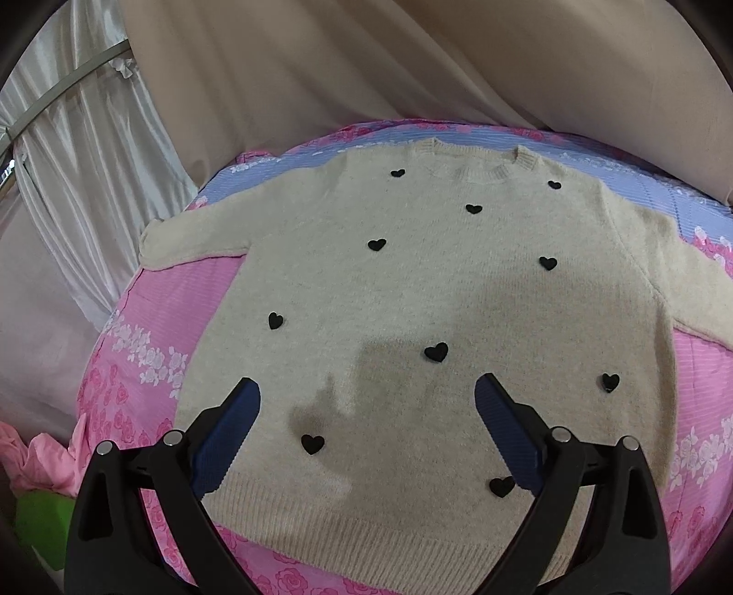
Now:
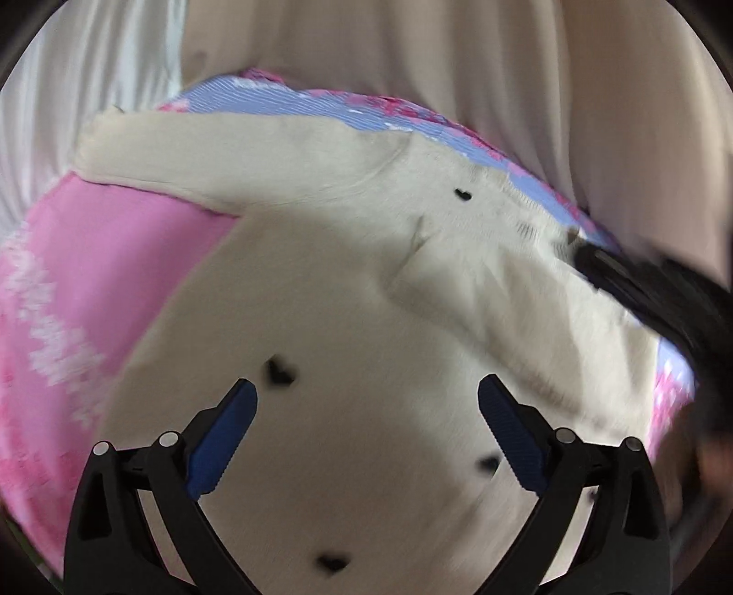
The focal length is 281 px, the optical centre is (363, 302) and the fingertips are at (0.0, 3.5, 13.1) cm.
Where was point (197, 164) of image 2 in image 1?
[220, 234]
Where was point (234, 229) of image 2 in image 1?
[243, 264]
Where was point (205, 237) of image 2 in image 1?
[232, 272]
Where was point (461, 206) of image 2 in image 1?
[396, 182]
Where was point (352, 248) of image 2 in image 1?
[320, 246]
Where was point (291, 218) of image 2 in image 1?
[278, 242]
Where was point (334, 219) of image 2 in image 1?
[305, 232]
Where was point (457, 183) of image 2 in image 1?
[392, 167]
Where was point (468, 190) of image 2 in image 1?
[402, 168]
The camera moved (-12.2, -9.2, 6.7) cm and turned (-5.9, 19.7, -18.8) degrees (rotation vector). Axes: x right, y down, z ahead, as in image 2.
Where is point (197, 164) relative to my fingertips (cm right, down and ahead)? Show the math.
Same point in image 1: (220, 234)
Lens distortion: too large to triangulate
Estimated depth ≈ 21.6 cm
Right of the camera ≈ -16.3 cm
Down from the camera ≈ -13.6 cm
From the fingertips = (right, down, depth) − fingertips = (-16.3, -13.6, 21.6) − (0.0, 3.5, 13.1) = (-16.3, -17.1, 8.5) cm
Between the fingers? no
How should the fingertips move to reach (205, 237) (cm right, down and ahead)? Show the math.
Same point in image 1: (232, 272)
Lens distortion: significant, but it mostly cancels in the depth
Without the rotation = (232, 272) rotated by (5.9, -19.7, 18.8) degrees = (110, 158)
Disparity in x = 110 − 205 = -95 px
Pixels from centre = 110 − 363 = -253 px
Depth = (focal length × move right − pixels from centre × move ahead) / disparity = (281 × (-12.2) − (-253) × 6.7) / (-95) = (-3428.2 − (-1695.1)) / (-95) = -1733.1 / (-95) = 18.2 cm
Right of the camera ≈ -11.8 cm
Down from the camera ≈ -4.9 cm
From the fingertips = (right, down, depth) − fingertips = (-11.8, -4.9, 18.2) − (0.0, 3.5, 13.1) = (-11.8, -8.4, 5.1) cm
Between the fingers? no
